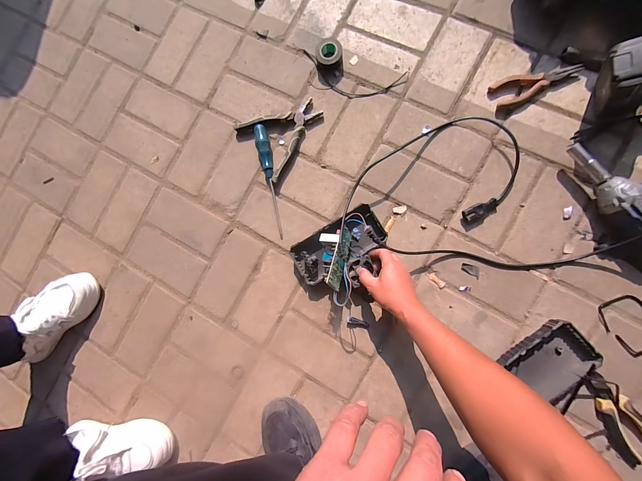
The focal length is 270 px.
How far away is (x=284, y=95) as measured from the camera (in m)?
0.605

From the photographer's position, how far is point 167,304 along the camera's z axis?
604 millimetres

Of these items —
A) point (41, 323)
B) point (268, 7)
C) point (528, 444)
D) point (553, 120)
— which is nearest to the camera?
point (528, 444)

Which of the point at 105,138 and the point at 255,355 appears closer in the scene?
the point at 255,355

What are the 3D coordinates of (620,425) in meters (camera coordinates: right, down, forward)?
(0.497, 0.308, 0.455)

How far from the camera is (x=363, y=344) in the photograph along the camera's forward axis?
54.1cm

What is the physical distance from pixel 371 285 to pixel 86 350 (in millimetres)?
673

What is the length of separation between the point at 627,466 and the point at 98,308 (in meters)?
1.055

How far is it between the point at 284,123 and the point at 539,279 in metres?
0.587

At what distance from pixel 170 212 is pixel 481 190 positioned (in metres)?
0.658

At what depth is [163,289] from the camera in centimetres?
61.1

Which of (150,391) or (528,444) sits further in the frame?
(150,391)

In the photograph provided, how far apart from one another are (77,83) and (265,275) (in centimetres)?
69.0

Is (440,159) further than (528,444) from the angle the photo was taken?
Yes

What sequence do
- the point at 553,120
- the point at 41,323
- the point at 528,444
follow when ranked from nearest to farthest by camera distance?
1. the point at 528,444
2. the point at 553,120
3. the point at 41,323

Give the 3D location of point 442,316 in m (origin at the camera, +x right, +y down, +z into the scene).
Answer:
(0.229, 0.143, 0.517)

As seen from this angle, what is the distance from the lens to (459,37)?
0.551m

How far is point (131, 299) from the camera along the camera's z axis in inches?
24.36

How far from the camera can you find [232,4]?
648 mm

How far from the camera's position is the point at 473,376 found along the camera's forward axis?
31.3 cm

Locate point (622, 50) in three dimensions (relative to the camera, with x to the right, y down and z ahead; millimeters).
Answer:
(455, -287, 414)

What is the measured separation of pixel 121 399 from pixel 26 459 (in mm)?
159

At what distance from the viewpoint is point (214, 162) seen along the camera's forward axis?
2.029ft
